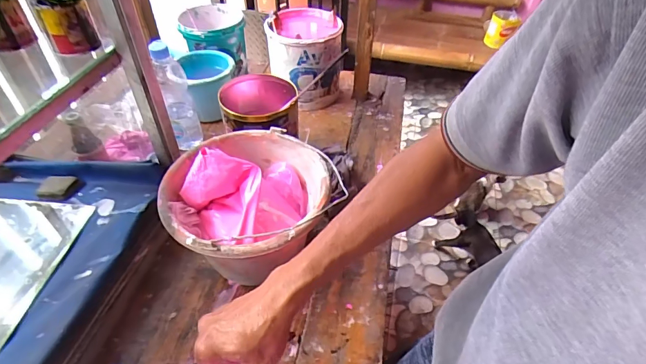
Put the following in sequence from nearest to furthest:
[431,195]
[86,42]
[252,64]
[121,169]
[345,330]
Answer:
[431,195]
[86,42]
[345,330]
[121,169]
[252,64]

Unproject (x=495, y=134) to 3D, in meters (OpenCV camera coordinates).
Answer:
(0.141, -0.039, 0.313)

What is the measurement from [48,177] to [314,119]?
0.567 meters

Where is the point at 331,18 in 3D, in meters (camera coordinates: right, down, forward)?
(0.023, -0.405, 0.962)

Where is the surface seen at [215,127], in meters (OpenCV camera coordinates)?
(-0.250, -0.128, 0.920)

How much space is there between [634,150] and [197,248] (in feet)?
1.500

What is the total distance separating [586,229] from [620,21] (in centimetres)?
11.6

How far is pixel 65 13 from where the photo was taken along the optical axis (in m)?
0.480

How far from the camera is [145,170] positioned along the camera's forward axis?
0.689 meters

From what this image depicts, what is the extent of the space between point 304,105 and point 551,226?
2.609 feet

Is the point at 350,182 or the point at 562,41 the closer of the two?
the point at 562,41

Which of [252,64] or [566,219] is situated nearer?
[566,219]

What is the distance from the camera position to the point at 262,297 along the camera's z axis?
0.357 metres

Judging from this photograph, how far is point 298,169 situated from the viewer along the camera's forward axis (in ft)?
2.175

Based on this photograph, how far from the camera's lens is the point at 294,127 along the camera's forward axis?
759 mm

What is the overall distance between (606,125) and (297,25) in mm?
888

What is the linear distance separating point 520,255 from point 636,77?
13.3cm

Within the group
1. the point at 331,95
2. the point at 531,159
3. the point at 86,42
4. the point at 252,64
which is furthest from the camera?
the point at 252,64

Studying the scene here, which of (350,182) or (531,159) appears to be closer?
(531,159)

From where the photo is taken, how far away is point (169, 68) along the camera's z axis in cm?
76.8

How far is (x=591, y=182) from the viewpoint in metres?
0.209

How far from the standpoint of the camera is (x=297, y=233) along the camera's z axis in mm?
517

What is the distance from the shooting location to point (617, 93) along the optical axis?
202 mm
